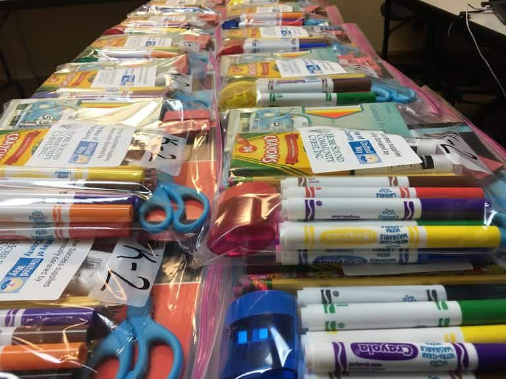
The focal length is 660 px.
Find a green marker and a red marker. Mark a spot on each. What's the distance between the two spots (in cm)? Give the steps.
Green marker: pixel (314, 99), depth ≈ 64.2 cm
Red marker: pixel (383, 193), depth ≈ 46.2 cm
Difference across the image ≈ 9.7 cm
Depth difference = 64.2 - 46.2 = 18.0 cm
Total distance = √(difference across the image² + depth difference²) = √(9.7² + 18.0²) = 20.4 cm
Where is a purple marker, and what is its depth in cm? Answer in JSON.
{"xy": [382, 209], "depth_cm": 44.9}
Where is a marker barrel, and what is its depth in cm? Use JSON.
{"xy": [386, 236], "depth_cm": 43.7}
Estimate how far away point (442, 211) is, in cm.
45.2
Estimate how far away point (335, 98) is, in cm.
64.2
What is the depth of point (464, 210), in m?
0.453
